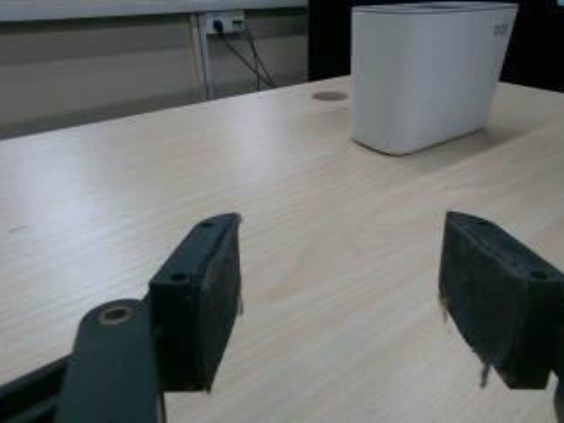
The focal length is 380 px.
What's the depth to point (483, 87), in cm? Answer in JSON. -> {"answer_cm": 33.6}
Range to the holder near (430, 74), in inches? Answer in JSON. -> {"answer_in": 11.4}
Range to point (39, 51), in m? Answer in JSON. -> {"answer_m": 1.254}
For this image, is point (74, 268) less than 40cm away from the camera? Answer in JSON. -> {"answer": true}
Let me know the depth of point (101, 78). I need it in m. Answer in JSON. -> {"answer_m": 1.378}
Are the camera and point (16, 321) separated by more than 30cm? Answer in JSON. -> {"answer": false}
